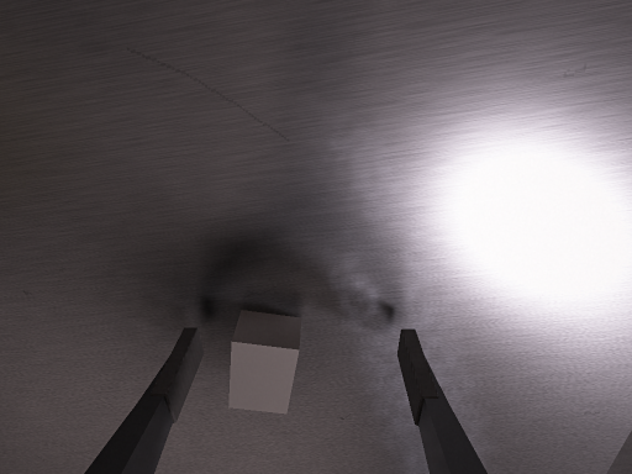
- estimated 3D distance, the block seen at (263, 361) to the spot at (362, 125): 100 millimeters
- depth of the block seen at (263, 361): 136 millimeters
- distance the spot at (474, 300) to the spot at (401, 4): 114 millimeters
- the spot at (541, 83) vs the spot at (474, 300) farther: the spot at (474, 300)
- the spot at (224, 473) distance to camera: 218 millimeters
- real distance the spot at (342, 227) to the spot at (393, 324): 55 millimeters
